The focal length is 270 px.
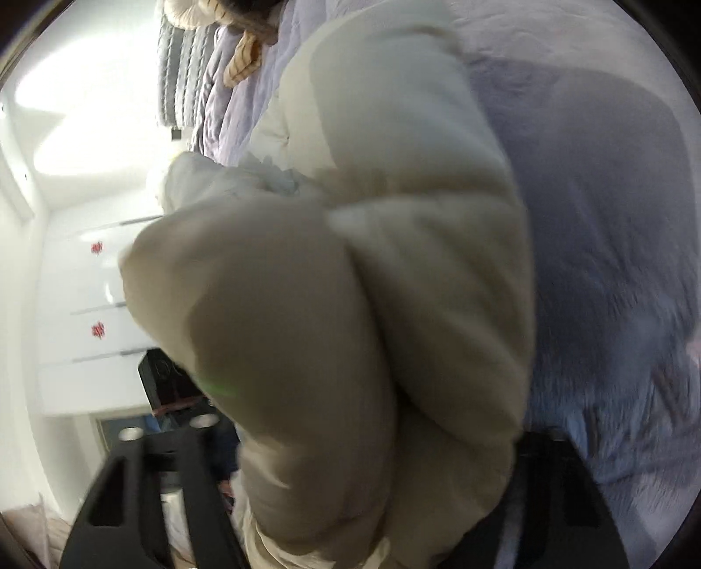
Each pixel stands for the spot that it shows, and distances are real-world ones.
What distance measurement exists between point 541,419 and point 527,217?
0.09m

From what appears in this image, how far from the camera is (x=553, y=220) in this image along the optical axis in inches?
3.12

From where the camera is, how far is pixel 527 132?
0.253 feet

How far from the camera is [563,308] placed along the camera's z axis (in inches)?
3.21

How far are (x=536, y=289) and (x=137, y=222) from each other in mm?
2736

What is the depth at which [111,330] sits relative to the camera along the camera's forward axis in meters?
1.53

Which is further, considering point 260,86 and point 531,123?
point 260,86

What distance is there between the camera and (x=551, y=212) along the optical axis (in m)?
0.08

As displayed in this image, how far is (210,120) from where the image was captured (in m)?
1.00

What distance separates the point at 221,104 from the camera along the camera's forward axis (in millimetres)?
761

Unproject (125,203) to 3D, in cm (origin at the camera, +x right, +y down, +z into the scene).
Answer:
(-207.8, -91.9, 183.1)

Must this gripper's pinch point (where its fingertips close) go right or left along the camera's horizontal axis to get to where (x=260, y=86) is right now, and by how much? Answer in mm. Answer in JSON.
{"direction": "left", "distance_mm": 158}

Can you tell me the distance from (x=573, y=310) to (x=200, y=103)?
62.35 inches

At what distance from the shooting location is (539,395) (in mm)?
93

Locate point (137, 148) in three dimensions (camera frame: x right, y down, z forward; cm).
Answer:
(-172.5, -127.9, 150.5)

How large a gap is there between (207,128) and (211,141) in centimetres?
9.2

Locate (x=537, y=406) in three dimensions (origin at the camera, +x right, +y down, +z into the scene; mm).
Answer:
(90, 49, 93)

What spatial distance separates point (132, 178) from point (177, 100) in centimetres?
125.1

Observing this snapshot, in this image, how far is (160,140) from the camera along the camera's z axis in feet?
5.11

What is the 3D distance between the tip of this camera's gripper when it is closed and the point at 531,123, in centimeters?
14.6

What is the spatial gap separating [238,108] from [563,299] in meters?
0.89
